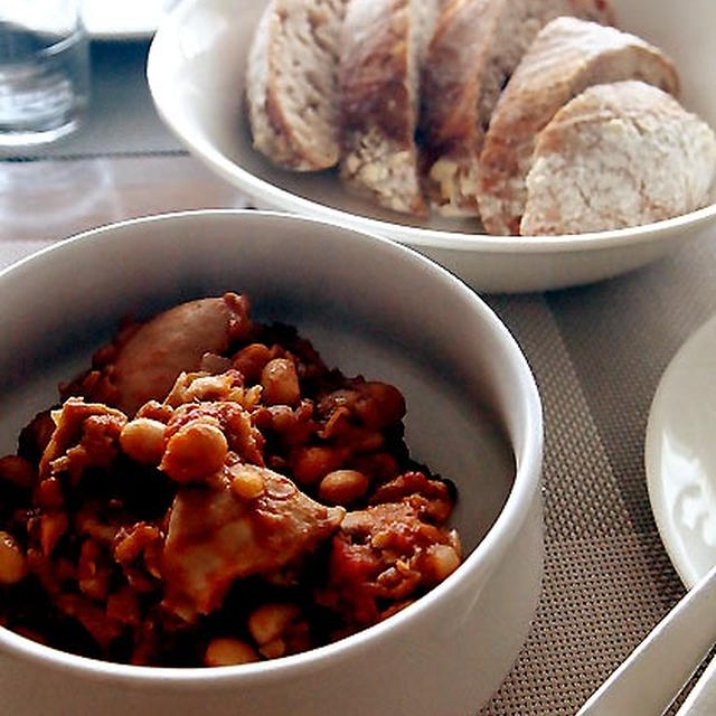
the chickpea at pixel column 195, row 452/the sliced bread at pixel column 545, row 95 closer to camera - the chickpea
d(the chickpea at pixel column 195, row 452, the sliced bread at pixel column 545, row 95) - 27 centimeters
